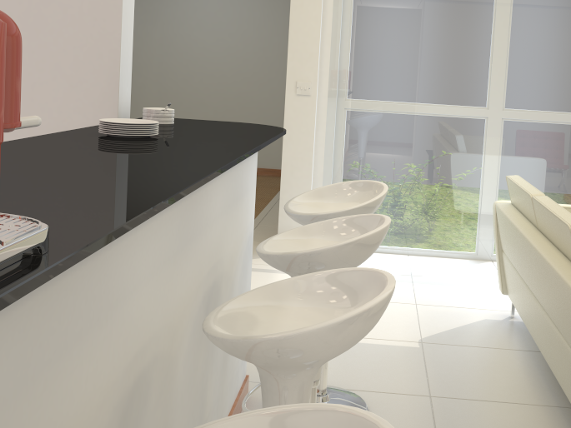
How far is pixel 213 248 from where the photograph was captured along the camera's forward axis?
8.27 feet

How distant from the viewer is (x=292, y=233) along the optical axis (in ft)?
8.66

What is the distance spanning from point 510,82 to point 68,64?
12.5ft

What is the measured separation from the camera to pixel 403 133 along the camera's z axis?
6038mm

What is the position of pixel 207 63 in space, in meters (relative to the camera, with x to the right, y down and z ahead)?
(-1.08, -2.09, 10.19)

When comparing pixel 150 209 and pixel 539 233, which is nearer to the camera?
pixel 150 209

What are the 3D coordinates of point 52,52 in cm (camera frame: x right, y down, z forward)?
(-103, -72, 329)

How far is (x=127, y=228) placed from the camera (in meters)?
1.29

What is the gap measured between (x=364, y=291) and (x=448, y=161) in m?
4.39

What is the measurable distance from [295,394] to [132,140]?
3.93 ft

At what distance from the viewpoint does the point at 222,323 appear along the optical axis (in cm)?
175

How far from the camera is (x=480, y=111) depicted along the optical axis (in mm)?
5911

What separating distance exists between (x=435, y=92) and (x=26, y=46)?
140 inches

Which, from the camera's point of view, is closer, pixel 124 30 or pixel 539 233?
pixel 124 30

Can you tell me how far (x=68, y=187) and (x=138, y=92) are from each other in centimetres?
909

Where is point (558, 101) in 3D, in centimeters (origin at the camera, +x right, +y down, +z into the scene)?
(223, -91, 583)

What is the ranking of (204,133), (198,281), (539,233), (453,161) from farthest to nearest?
(453,161)
(539,233)
(204,133)
(198,281)

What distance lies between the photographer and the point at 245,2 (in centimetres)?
996

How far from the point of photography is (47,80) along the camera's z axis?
10.9 ft

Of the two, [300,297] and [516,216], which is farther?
[516,216]

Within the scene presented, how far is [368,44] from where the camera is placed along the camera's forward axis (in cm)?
594

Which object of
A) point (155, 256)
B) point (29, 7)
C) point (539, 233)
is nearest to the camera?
point (155, 256)

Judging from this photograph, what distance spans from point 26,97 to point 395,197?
138 inches
